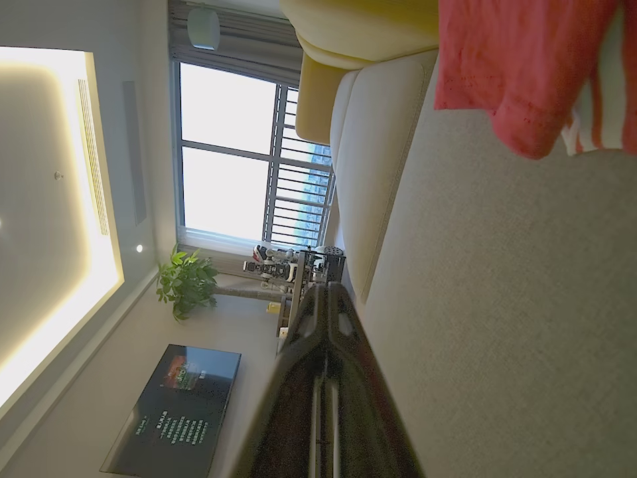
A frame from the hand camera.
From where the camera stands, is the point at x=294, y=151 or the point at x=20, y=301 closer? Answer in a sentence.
Out of the point at x=294, y=151 and the point at x=20, y=301, closest to the camera is the point at x=20, y=301.

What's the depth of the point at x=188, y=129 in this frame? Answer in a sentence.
Relative to the camera, the point at x=188, y=129 sits at a depth of 402 cm.

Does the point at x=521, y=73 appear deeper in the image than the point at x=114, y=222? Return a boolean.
False

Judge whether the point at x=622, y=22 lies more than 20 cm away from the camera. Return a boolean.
False

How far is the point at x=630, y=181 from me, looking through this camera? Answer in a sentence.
Along the camera's viewing axis, the point at x=630, y=181 is 13 cm out.

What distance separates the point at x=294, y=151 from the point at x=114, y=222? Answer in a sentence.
The distance separating the point at x=294, y=151 and the point at x=114, y=222 is roughly 212 cm.

